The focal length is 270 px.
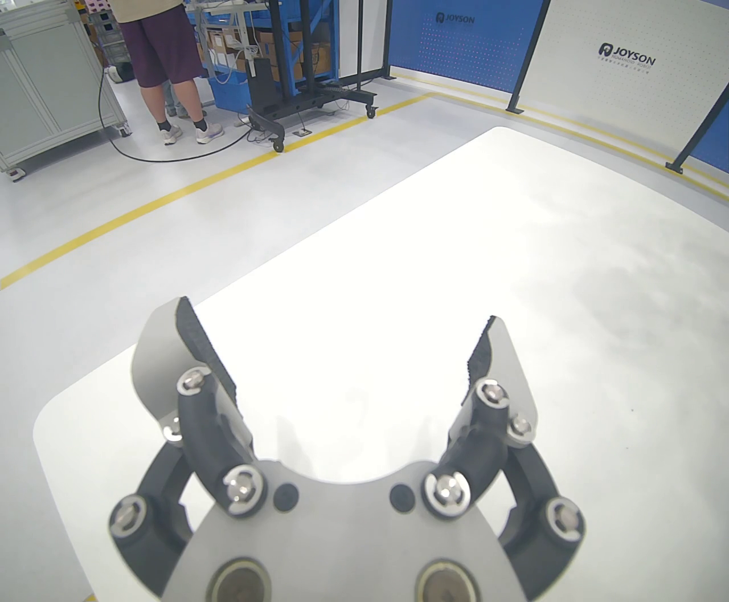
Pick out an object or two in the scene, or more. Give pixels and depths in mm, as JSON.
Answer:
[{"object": "white table", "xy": [569, 255], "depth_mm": 387}]

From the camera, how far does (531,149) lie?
1.961ft

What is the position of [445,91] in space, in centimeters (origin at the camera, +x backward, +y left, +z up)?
(-282.9, -104.5, 231.4)

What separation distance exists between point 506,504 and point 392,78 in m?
4.120

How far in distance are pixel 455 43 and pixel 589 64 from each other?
119.5 centimetres

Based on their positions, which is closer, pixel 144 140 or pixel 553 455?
pixel 553 455

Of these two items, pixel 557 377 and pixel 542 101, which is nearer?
pixel 557 377

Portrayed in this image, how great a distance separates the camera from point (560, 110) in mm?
2283

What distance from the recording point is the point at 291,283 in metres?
0.331

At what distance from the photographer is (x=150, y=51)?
1490 millimetres

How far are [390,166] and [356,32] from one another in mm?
1877

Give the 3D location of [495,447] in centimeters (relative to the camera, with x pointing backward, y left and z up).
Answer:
(-6.9, -3.8, -3.7)

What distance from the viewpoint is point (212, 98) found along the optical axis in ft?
8.767

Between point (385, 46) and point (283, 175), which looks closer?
point (283, 175)

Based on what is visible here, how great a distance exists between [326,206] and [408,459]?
1451 mm

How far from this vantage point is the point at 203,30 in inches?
90.29

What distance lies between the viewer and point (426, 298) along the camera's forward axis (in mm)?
326

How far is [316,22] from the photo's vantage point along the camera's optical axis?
2.124 m
